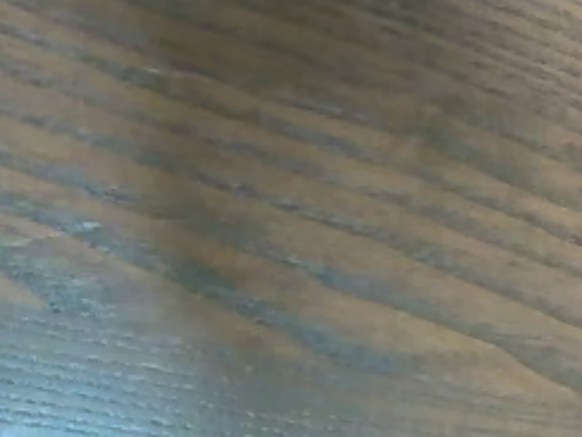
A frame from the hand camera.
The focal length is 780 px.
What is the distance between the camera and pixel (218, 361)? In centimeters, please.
22.0cm
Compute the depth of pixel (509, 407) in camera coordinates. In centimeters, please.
23.1cm
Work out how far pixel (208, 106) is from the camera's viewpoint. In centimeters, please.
22.3cm
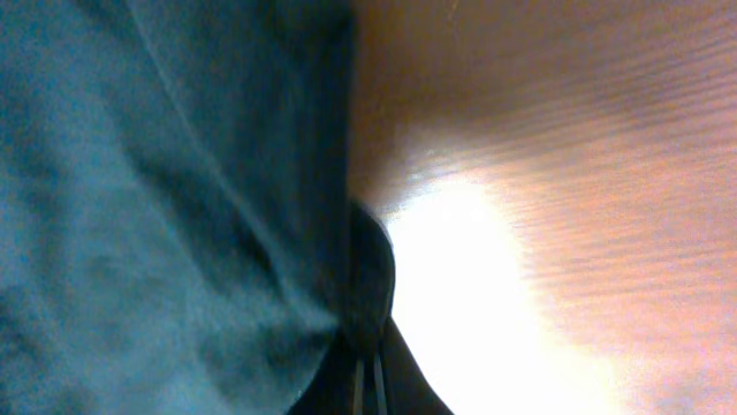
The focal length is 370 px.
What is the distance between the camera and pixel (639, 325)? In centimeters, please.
15.7cm
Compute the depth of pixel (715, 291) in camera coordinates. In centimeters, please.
14.7cm
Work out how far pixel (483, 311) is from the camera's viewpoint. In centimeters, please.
17.0cm
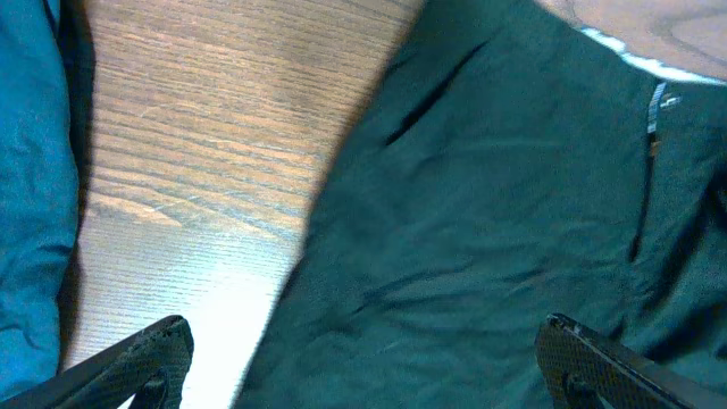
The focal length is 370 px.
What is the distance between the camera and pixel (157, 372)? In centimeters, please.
8.0cm
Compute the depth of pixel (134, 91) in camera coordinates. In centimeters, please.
27.3cm
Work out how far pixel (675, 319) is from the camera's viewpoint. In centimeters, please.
36.1cm
